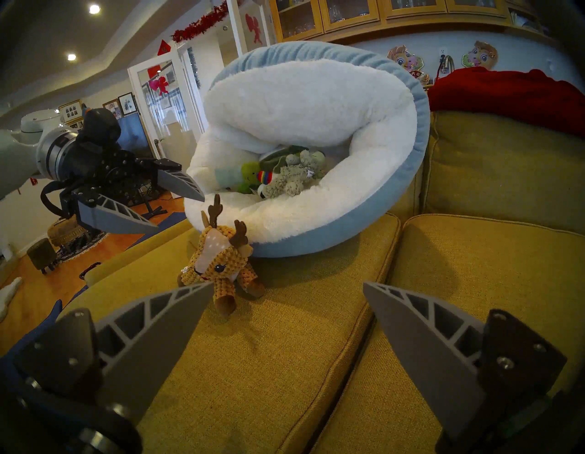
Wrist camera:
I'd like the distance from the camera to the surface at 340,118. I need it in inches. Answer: 12.2 inches
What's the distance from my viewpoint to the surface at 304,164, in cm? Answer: 38.4 centimeters
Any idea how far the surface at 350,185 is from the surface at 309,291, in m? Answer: 0.166 meters
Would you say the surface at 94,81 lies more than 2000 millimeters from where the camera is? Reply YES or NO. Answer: YES
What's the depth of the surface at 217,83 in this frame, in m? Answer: 0.386 meters
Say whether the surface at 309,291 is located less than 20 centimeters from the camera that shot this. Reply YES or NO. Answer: NO
